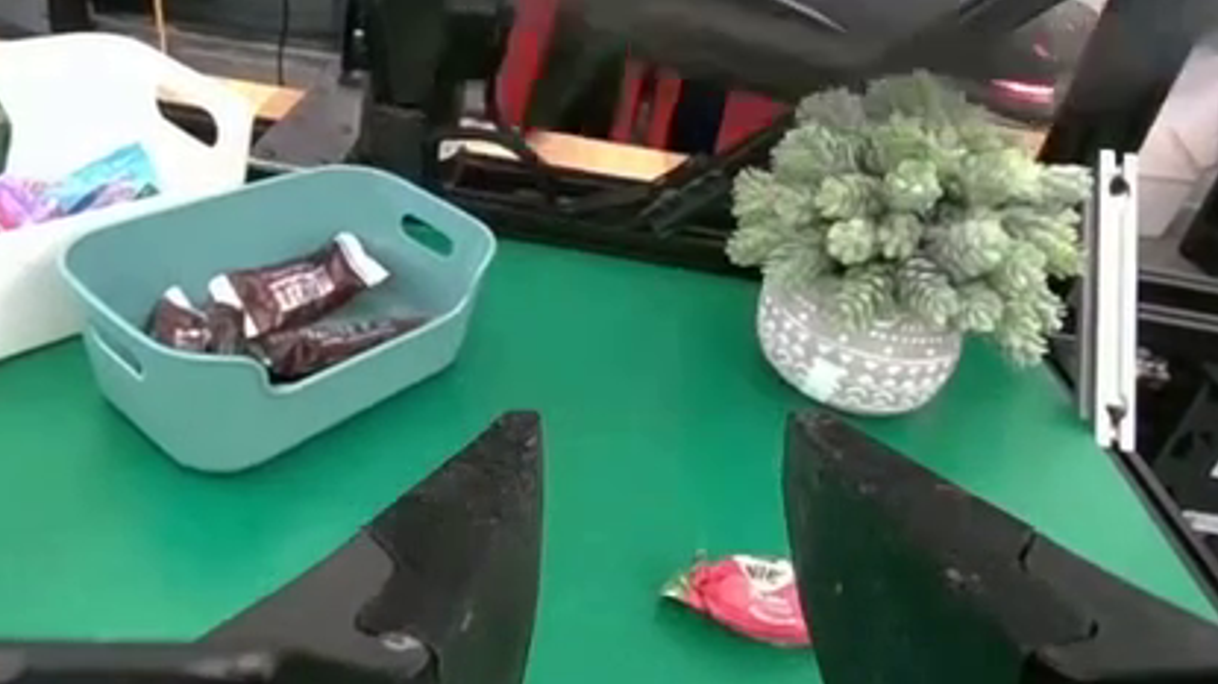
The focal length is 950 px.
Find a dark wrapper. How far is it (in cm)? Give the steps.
Pixel: (292, 292)
Edges: (239, 308), (375, 261)
Size in the image = sqrt((375 - 239)**2 + (308 - 261)**2) = 144 px
Real size ~ 6.3 cm
Depth = focal length * real size / size in the image = 950 * 6.3 / 144 = 41.6 cm
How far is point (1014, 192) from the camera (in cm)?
37.5
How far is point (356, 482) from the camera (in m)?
0.345
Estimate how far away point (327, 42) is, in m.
3.135
